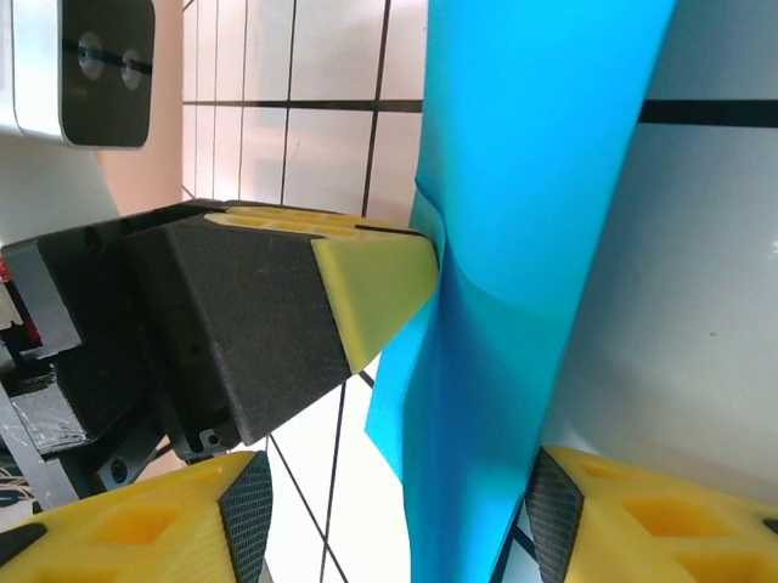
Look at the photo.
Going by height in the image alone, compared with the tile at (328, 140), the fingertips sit lower.
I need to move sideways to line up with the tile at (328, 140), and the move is 29 mm left.
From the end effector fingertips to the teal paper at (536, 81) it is 77 mm.
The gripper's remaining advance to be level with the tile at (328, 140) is 150 mm.
